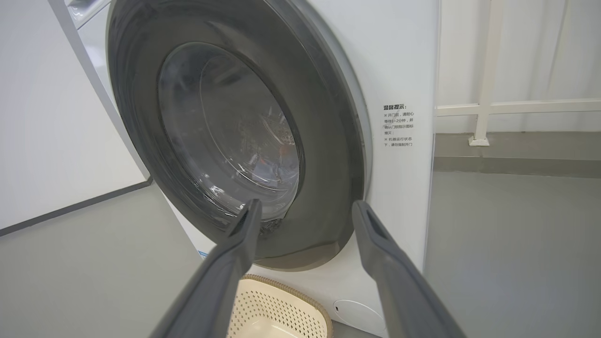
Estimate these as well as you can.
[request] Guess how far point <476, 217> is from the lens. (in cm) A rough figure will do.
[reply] 68 centimetres
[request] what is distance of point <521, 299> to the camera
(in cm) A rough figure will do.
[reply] 46 centimetres
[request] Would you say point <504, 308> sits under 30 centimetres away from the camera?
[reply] No
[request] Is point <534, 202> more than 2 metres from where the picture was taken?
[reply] No
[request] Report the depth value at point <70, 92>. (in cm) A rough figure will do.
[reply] 129 centimetres
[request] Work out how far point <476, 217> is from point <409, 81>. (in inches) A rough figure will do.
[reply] 27 inches
